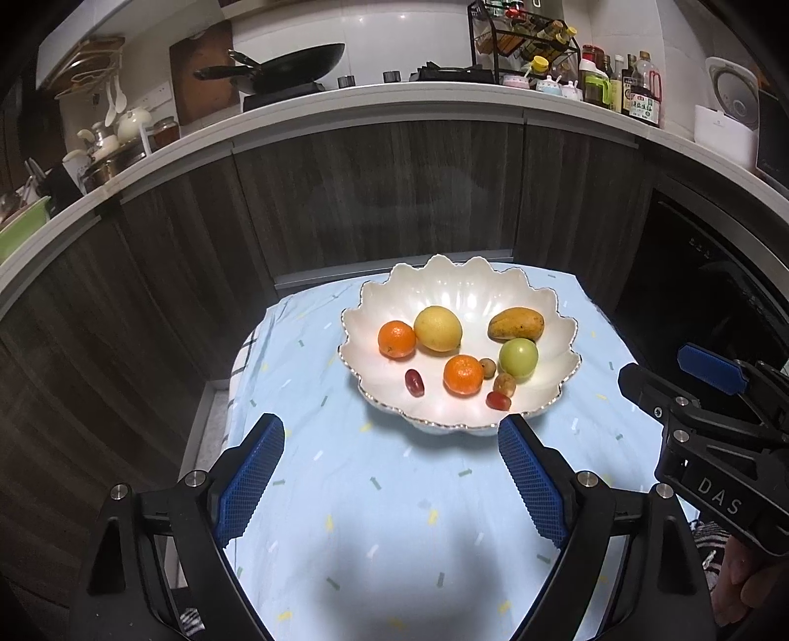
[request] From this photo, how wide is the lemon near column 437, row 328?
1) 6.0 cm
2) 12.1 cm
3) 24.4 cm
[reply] 1
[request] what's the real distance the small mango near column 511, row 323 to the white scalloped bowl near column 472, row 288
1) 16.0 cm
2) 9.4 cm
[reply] 2
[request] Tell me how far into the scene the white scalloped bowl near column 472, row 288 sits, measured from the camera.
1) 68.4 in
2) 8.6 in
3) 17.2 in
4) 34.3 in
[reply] 3
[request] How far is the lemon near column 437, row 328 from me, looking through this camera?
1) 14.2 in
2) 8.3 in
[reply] 1
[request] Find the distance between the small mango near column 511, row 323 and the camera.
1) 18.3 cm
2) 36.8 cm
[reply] 2
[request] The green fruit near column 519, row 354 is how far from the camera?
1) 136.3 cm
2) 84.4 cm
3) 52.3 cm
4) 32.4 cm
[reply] 4
